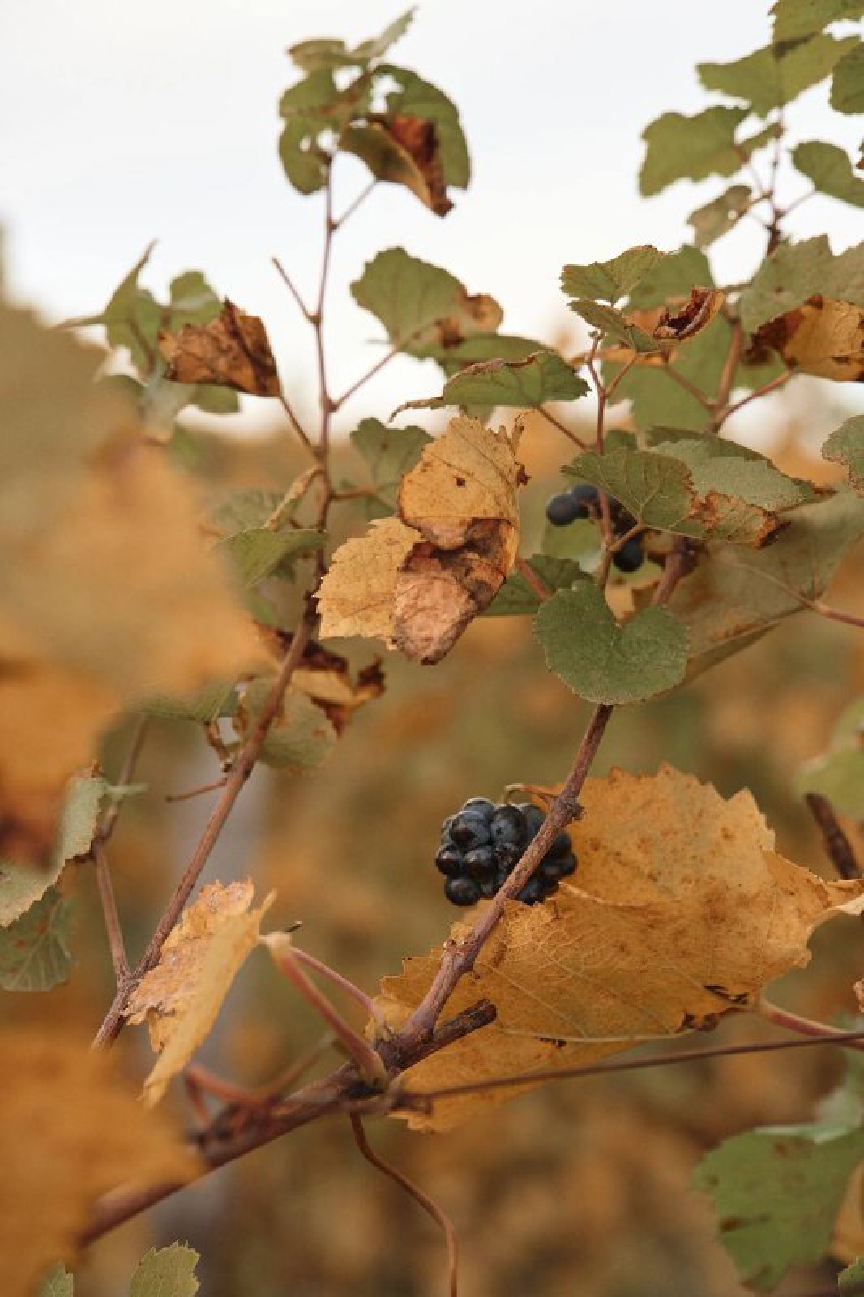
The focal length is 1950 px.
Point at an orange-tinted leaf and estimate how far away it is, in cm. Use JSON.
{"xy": [224, 354], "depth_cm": 72.5}
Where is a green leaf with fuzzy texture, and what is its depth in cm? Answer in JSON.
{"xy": [509, 385], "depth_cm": 67.0}
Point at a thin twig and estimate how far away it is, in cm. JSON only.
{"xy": [208, 832], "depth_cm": 66.1}
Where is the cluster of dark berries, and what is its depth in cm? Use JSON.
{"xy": [496, 851], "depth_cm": 68.2}
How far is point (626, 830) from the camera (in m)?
0.661
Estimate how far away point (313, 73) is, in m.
0.771
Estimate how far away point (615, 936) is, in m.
0.616
